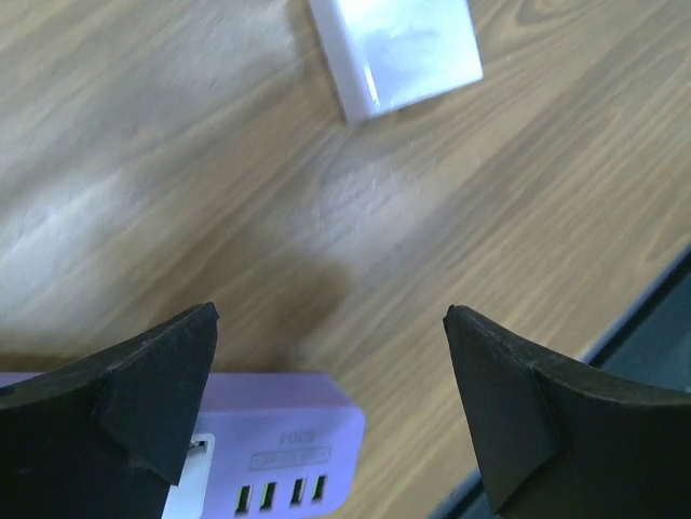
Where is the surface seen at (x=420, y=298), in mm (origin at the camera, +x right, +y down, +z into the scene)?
(35, 16, 209)

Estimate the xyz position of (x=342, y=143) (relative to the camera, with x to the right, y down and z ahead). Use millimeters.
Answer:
(-2, -52, 180)

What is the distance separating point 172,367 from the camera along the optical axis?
0.370 ft

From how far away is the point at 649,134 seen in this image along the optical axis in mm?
248

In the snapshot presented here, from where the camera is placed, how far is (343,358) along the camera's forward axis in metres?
0.199

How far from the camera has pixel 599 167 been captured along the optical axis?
0.780 ft

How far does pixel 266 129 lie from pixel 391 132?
2.19 inches

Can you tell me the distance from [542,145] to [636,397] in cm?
18.2

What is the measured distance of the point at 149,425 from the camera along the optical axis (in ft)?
0.330

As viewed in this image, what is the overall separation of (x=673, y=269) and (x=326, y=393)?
0.840ft

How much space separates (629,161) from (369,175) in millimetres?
168

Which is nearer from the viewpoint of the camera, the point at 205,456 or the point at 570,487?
the point at 570,487

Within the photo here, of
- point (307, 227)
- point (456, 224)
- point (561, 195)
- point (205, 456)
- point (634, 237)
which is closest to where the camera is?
point (205, 456)

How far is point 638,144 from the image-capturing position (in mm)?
246

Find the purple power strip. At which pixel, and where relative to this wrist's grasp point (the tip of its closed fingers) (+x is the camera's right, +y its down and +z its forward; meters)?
(292,449), offset (-0.015, 0.051, 0.004)

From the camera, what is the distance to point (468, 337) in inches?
5.04

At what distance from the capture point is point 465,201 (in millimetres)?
208

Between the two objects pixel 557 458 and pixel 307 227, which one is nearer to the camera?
pixel 557 458
